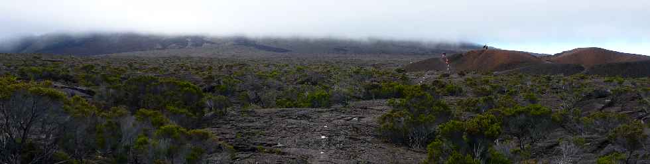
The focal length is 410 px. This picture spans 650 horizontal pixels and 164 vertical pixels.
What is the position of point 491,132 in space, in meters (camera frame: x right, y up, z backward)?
(2.94, -0.89, -7.25)

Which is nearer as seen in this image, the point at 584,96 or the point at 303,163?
the point at 303,163

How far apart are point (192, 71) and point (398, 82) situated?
13.6m

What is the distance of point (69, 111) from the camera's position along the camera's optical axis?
649 cm

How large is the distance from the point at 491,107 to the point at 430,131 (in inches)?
177

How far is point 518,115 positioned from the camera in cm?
941

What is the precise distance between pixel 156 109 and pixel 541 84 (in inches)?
745

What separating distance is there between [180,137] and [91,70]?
20.2 m

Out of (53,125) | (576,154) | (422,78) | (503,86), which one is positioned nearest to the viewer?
(53,125)

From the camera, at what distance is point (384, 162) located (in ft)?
25.5

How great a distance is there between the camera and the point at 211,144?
7.90 m

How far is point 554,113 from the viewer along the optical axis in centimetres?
1164

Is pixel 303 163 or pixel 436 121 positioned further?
pixel 436 121

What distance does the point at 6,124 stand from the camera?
594cm

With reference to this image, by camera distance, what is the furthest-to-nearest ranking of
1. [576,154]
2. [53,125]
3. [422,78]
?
[422,78], [576,154], [53,125]

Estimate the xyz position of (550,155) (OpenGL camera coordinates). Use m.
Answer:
(4.39, -1.44, -7.99)

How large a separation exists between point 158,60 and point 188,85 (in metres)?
33.5

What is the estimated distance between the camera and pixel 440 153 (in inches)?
264

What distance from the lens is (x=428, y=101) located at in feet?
36.9

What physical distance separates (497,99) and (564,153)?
8.08m

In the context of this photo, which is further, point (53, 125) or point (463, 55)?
point (463, 55)

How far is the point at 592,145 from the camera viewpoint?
8.24 meters

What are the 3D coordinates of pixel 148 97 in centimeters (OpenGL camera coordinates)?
(-520, -45, -1205)
